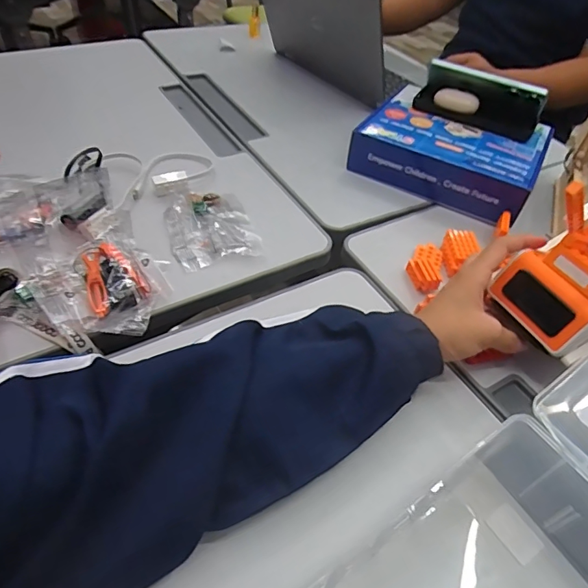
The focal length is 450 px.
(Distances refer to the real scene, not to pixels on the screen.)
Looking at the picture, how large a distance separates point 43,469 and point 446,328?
0.294 meters

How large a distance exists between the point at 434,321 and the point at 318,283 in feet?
0.448

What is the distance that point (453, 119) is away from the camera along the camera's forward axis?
0.623 m

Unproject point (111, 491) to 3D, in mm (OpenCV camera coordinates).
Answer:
(-102, 110, 251)

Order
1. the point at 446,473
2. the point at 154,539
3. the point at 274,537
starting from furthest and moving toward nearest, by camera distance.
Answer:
1. the point at 446,473
2. the point at 274,537
3. the point at 154,539

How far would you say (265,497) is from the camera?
293 millimetres

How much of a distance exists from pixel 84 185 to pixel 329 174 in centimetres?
30.9

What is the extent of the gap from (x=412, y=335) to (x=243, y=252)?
0.198 metres

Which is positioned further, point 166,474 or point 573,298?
point 573,298

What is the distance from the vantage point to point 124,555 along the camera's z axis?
0.254 metres

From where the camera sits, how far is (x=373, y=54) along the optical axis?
825mm

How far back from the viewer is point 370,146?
572 millimetres

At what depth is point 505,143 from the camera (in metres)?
0.587

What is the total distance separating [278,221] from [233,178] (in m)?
0.097

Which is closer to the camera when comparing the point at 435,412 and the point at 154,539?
the point at 154,539

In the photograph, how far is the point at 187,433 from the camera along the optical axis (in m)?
0.276

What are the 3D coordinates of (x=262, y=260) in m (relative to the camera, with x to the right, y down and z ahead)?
(-0.032, -0.034, 0.465)

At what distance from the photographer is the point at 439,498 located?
1.075ft

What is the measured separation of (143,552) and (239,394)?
104 mm

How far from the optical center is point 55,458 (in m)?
0.241

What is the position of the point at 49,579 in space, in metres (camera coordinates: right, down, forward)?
(-0.125, 0.146, 0.231)

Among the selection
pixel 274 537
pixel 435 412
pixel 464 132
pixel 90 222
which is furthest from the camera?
pixel 464 132

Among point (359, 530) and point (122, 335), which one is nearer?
point (359, 530)
